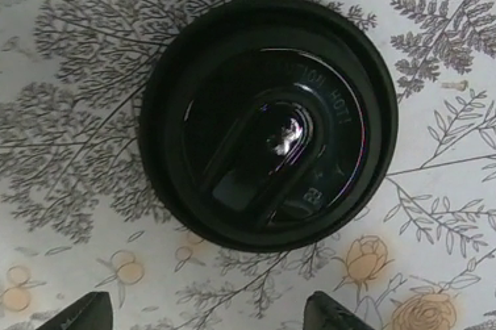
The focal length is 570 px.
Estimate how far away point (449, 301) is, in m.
0.23
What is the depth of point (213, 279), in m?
0.23
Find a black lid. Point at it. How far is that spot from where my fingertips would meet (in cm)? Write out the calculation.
Where the fingertips would meet: pixel (204, 305), depth ≈ 14.9 cm
Black lid: pixel (270, 96), depth ≈ 18.0 cm
Ahead = object depth - fingertip depth = 18.0 - 14.9 = 3.1 cm
Right of the fingertips ≈ 2.1 cm
Down from the fingertips ≈ -6.2 cm
Distance = √(ahead² + right² + down²) = √(3.1² + 2.1² + (-6.2)²) = 7.2 cm
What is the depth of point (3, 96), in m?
0.20
